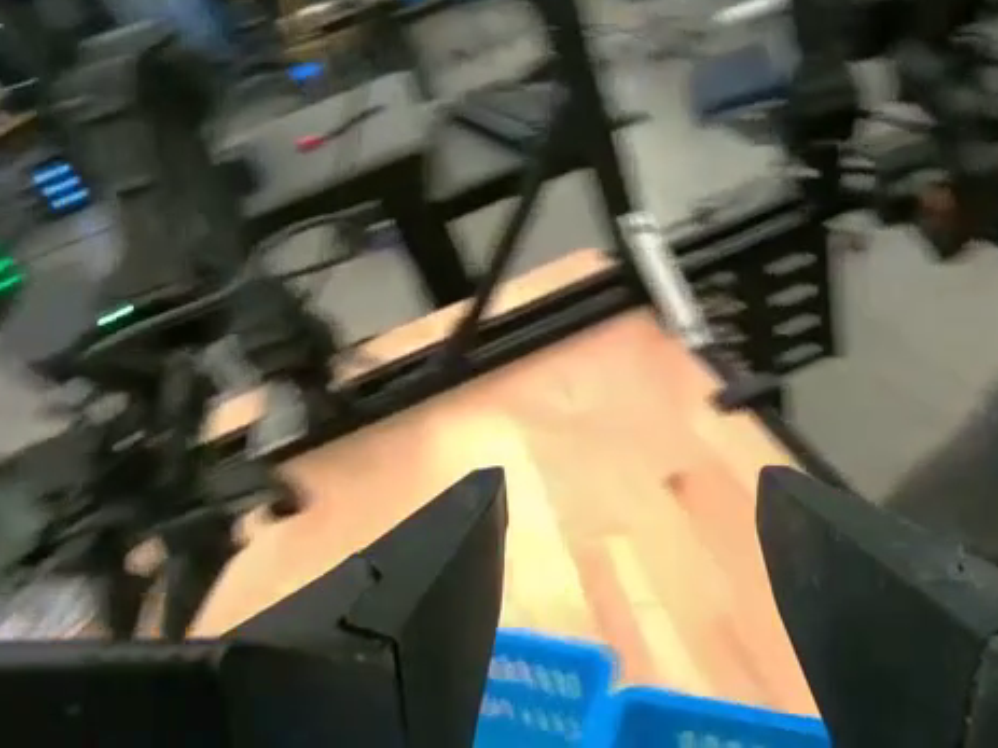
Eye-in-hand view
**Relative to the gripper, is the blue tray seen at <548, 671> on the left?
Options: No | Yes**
Yes

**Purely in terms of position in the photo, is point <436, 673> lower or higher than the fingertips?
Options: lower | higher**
lower

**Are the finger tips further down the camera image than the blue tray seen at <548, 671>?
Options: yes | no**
no

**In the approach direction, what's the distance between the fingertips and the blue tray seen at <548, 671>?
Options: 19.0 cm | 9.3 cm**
9.3 cm

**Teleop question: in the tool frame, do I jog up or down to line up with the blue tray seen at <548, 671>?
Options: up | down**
down

